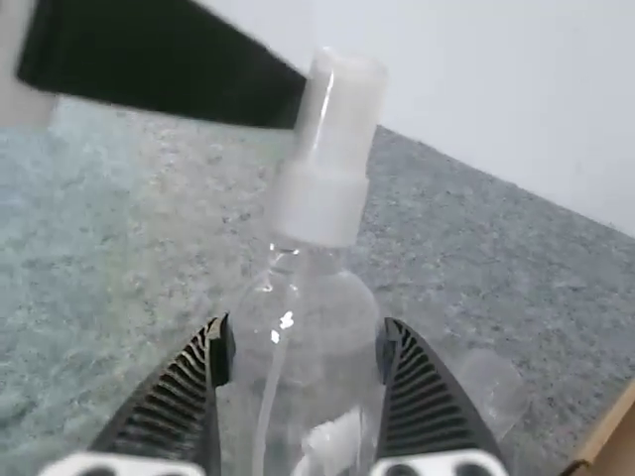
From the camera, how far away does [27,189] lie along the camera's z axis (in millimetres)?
351

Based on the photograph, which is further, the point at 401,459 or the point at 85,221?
the point at 85,221

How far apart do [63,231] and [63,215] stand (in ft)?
0.06

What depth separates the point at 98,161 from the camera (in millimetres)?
389

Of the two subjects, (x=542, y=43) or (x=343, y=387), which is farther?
(x=542, y=43)

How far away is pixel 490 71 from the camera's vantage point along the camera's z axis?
1.508 ft

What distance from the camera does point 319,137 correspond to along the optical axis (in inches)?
4.20

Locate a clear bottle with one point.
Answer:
(303, 298)

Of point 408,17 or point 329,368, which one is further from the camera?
point 408,17

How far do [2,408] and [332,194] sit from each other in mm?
219

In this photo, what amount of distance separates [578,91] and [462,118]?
11.9cm

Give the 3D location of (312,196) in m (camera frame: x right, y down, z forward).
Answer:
(-0.003, -0.010, 0.112)

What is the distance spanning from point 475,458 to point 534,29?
0.45 m

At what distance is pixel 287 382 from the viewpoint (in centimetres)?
12.1

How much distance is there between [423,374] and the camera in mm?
101

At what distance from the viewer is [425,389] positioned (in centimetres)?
9.5

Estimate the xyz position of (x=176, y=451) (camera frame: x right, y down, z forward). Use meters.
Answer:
(-0.026, 0.037, 0.079)

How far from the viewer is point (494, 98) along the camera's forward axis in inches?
18.50
